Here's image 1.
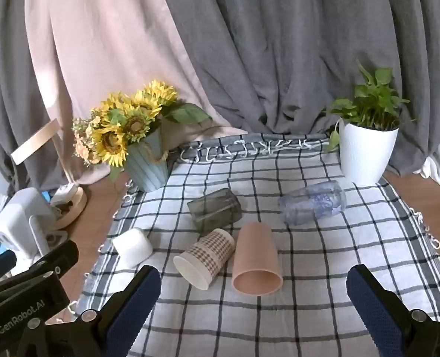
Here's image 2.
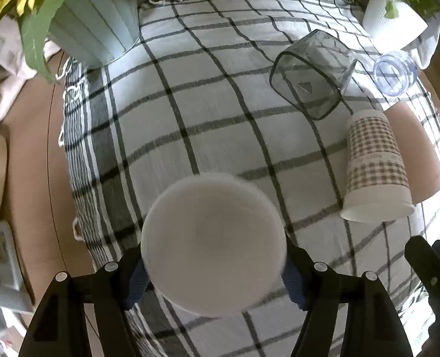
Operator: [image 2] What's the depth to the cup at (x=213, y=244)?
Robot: approximately 7.7 centimeters
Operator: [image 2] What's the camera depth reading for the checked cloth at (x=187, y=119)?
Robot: approximately 16.2 centimeters
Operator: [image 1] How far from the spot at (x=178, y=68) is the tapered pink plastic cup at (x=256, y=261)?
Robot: approximately 51.7 centimeters
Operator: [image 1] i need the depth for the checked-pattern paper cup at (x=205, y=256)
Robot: approximately 33.6 centimeters
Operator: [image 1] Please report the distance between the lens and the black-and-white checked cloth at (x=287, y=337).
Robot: approximately 25.5 centimeters
